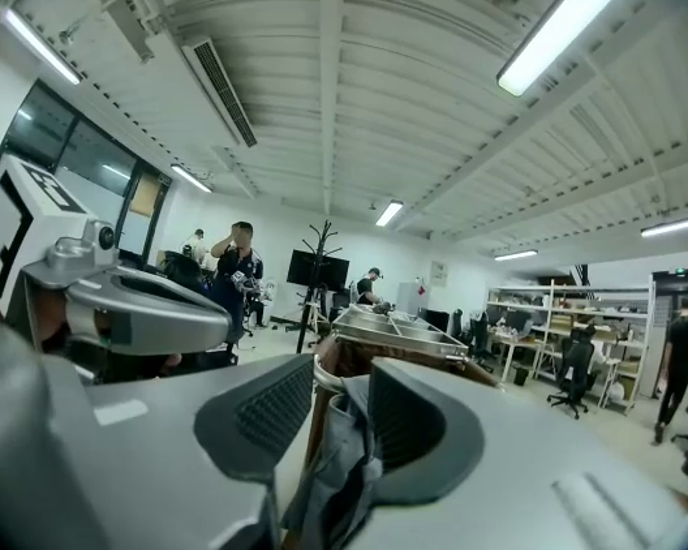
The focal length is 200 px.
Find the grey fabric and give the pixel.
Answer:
(336, 477)

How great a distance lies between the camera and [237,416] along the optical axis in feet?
0.188

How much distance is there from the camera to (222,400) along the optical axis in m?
0.058

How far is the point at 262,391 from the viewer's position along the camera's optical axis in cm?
7.0

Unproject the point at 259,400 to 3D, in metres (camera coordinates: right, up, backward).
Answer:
(-0.032, -0.050, -0.068)

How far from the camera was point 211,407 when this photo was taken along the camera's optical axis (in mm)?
54

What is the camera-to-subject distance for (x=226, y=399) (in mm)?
59

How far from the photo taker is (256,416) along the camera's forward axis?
66 millimetres

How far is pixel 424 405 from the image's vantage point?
0.213 ft

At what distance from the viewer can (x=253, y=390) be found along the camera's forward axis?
0.225ft
